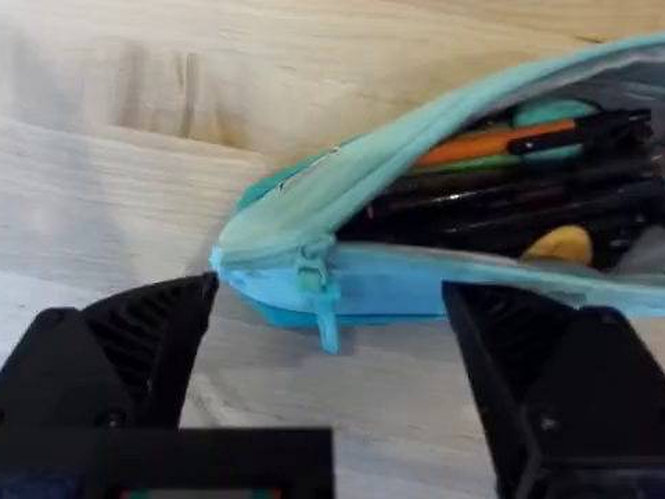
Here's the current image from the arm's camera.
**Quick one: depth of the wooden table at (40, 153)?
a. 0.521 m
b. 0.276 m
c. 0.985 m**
b. 0.276 m

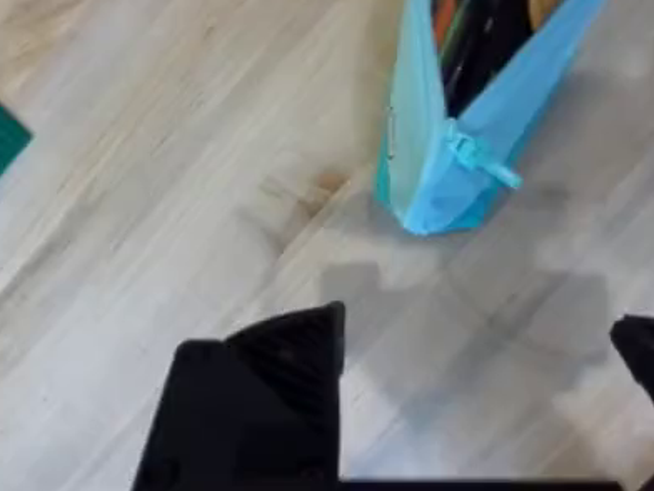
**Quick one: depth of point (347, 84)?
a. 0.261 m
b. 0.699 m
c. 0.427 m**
c. 0.427 m

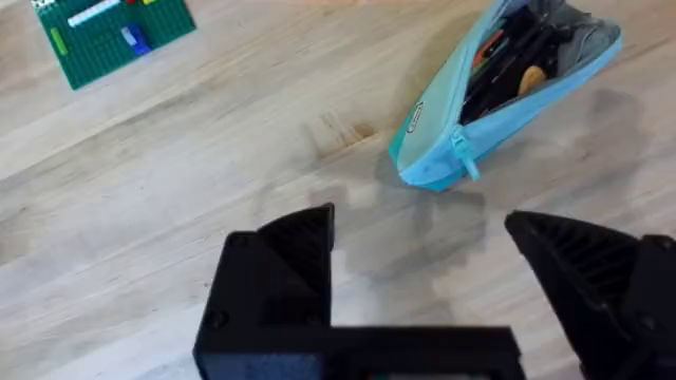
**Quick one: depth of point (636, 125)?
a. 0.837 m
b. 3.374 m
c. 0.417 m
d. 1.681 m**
c. 0.417 m

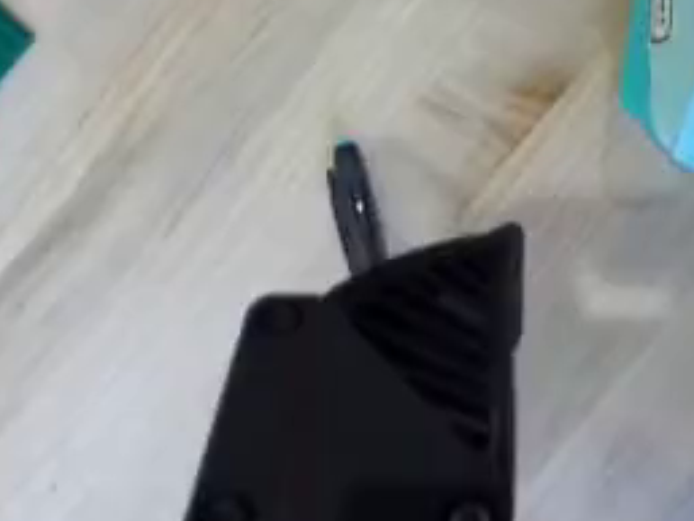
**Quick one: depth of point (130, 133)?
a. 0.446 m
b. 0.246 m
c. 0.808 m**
a. 0.446 m

